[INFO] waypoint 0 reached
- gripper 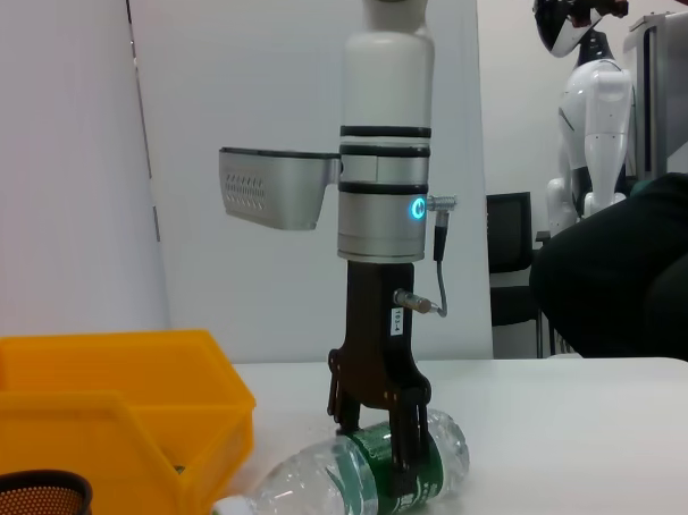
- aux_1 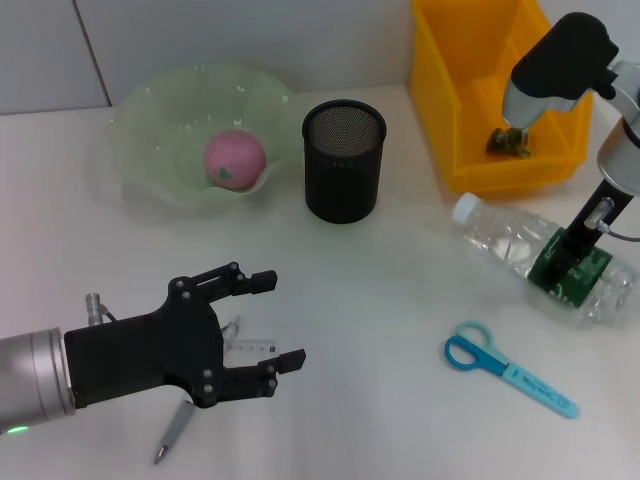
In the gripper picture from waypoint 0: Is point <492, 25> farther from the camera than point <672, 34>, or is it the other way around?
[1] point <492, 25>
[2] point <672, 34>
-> [1] point <492, 25>
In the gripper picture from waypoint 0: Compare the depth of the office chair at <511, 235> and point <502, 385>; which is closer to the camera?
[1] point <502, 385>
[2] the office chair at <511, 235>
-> [1] point <502, 385>
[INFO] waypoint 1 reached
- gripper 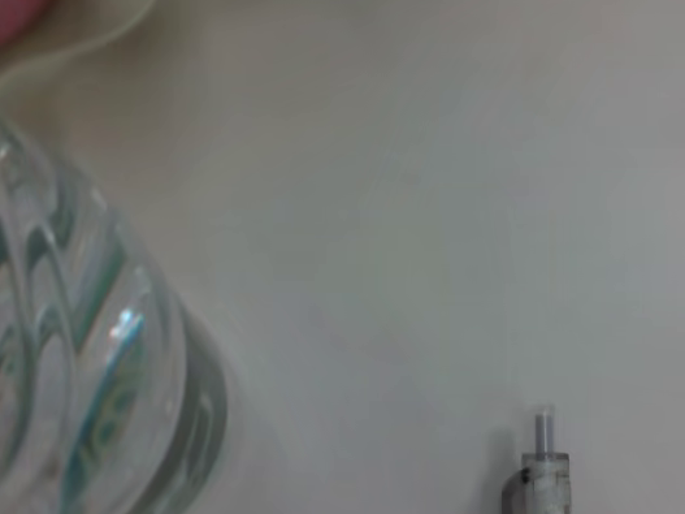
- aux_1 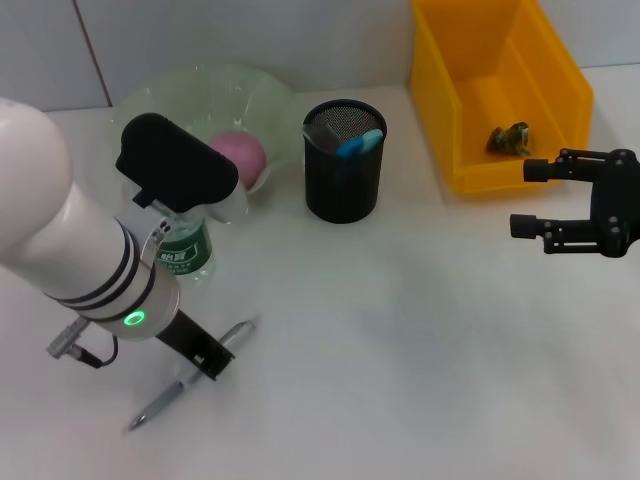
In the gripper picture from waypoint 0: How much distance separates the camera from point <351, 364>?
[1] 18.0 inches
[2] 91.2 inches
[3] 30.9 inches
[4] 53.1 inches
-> [1] 18.0 inches
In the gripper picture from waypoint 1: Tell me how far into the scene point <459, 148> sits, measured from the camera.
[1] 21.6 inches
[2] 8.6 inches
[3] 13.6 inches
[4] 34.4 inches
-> [2] 8.6 inches
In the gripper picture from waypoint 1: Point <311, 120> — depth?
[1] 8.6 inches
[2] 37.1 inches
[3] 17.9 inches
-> [1] 8.6 inches
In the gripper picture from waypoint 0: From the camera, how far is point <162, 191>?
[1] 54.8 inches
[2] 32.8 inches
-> [2] 32.8 inches
